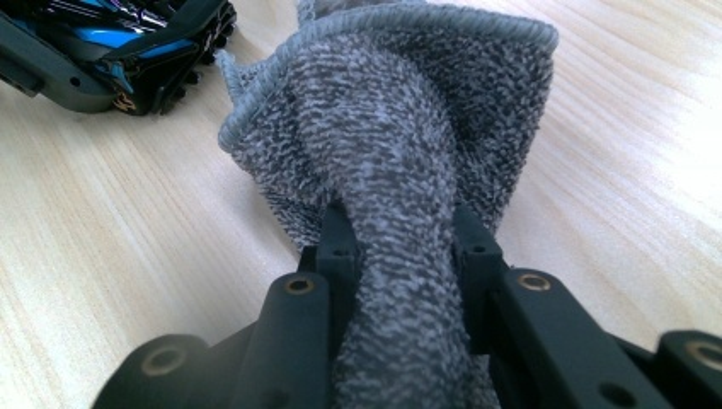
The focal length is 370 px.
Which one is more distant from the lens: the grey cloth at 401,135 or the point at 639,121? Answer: The point at 639,121
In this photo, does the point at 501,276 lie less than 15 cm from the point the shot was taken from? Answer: Yep
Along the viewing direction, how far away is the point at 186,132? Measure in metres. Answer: Approx. 0.141 m
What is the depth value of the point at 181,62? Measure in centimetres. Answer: Approx. 13.9 cm
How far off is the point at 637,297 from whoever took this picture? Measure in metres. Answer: Approx. 0.117 m
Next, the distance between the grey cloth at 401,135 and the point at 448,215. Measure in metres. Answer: Approx. 0.021 m
